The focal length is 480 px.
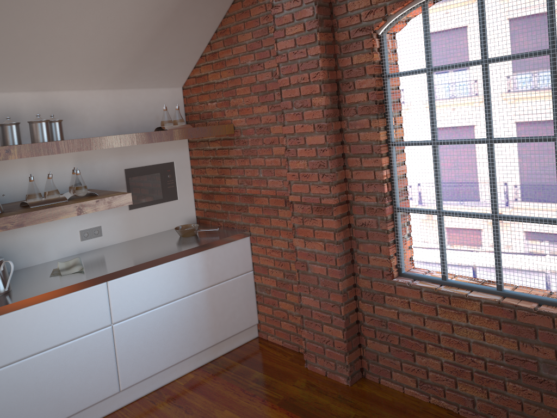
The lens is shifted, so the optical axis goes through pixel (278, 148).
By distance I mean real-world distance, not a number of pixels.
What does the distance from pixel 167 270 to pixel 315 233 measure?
104 centimetres

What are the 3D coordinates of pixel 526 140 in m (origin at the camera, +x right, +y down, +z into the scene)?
(1.20, -0.04, 2.31)

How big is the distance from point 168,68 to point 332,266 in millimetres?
2047

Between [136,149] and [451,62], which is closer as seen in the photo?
[136,149]

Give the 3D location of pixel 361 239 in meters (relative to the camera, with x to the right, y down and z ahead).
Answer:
(0.52, 0.57, 3.00)

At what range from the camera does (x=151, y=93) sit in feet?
13.1

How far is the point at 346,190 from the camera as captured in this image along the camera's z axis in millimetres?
3023

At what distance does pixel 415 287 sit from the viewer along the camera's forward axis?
2.76 meters

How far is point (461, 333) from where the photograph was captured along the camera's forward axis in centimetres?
258

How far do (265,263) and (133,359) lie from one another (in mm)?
1129

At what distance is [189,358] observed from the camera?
11.0 feet

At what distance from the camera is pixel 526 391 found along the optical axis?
237 cm

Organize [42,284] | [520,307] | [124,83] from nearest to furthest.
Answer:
[520,307]
[42,284]
[124,83]

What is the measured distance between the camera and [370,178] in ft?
9.47

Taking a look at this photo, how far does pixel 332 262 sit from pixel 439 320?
696mm

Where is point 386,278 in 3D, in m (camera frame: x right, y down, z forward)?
(0.65, 0.78, 2.89)

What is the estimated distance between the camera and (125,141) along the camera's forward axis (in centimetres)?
311

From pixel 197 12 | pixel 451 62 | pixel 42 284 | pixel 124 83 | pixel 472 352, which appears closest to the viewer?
pixel 472 352

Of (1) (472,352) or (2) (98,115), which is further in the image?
(2) (98,115)

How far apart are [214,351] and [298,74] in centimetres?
211

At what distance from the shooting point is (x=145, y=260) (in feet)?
10.4

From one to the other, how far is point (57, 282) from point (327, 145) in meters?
1.83

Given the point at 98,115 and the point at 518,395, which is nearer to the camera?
the point at 518,395
